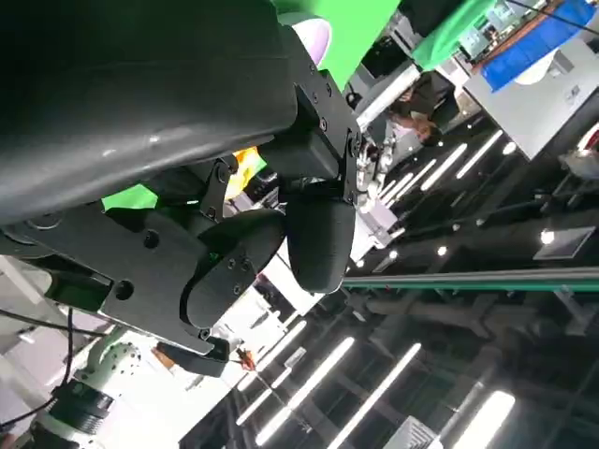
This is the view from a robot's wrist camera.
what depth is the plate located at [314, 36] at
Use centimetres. Around 34.3cm
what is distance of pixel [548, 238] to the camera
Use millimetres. Around 3470mm
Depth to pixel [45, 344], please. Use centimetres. Around 320.6cm
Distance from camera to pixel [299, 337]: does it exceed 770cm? No
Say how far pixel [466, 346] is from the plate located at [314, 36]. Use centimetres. Around 377.9cm
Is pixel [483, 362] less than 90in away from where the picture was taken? No
